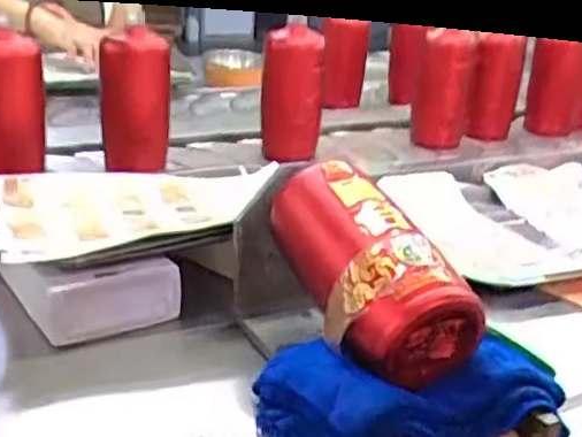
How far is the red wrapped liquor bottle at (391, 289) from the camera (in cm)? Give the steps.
Edge pixels: (285, 184), (458, 366)
Real size ≈ 17.1 cm
Apparent size = √((458 − 285)² + (366 − 184)²) = 251 px
Focal length ≈ 720 px
Depth = focal length × real size / apparent size = 720 × 17.1 / 251 = 49.1 cm
